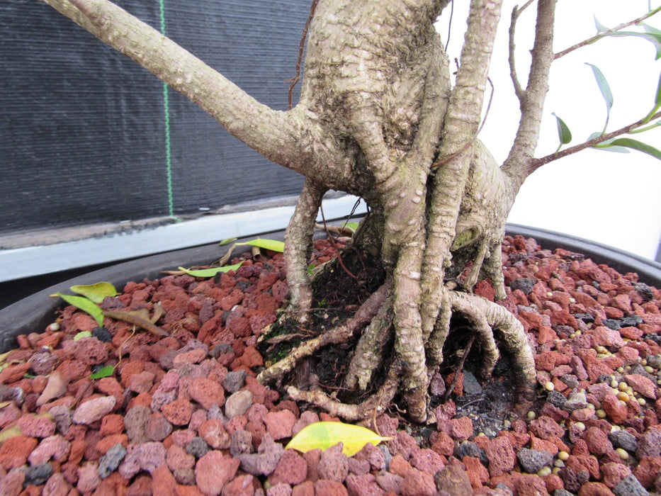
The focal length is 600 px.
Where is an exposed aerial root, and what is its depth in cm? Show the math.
Position in the image: (302, 249)
Edges: (296, 318), (307, 178)
Size in pixels = sqrt((307 - 296)^2 + (318 - 178)^2) = 140 px
True size ≈ 8.9 cm
Depth = focal length * true size / size in pixels = 600 * 8.9 / 140 = 38.1 cm
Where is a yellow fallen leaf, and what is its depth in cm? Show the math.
Position in the image: (334, 437)
Edges: (292, 438), (390, 438)
Size in pixels = 390 - 292 = 98 px
True size ≈ 5.0 cm
Depth = focal length * true size / size in pixels = 600 * 5.0 / 98 = 30.6 cm
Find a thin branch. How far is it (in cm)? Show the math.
Position in the image: (606, 34)
Edges: (553, 57), (659, 10)
Size in pixels = sqrt((659 - 553)^2 + (57 - 10)^2) = 116 px
True size ≈ 7.6 cm
Depth = focal length * true size / size in pixels = 600 * 7.6 / 116 = 39.3 cm
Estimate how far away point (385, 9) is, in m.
0.32
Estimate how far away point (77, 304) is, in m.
0.41
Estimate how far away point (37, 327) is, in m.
0.40
